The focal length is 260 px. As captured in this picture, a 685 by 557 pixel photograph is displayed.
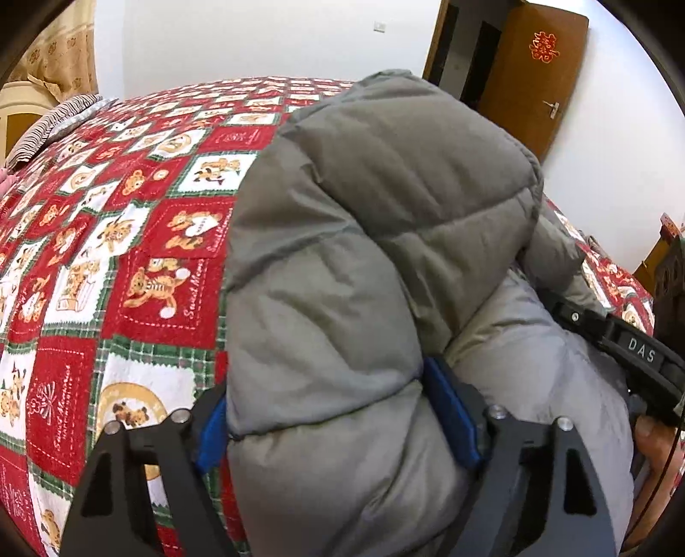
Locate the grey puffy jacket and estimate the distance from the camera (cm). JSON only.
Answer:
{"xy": [377, 240], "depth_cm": 9.7}

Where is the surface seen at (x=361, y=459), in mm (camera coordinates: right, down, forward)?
(8, 48, 66)

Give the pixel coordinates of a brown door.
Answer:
(531, 69)

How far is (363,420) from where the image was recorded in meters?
0.075

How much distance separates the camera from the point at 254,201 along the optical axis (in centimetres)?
9.5

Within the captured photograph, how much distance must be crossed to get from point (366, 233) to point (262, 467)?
8.7 centimetres

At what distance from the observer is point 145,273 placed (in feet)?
0.492

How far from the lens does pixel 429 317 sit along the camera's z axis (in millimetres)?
99

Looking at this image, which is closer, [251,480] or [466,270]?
[251,480]

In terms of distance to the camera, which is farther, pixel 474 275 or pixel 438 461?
pixel 474 275

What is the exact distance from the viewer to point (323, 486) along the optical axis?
60 millimetres

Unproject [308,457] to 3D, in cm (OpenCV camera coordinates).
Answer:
(-0.8, 4.7, 6.5)

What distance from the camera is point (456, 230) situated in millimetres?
95

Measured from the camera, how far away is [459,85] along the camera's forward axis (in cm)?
266.7

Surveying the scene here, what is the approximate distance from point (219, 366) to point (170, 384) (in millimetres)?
30

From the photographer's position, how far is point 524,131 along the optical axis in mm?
1487

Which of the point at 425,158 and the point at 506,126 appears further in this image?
the point at 506,126

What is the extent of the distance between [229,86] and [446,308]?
98.9cm

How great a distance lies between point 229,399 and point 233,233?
0.064 m
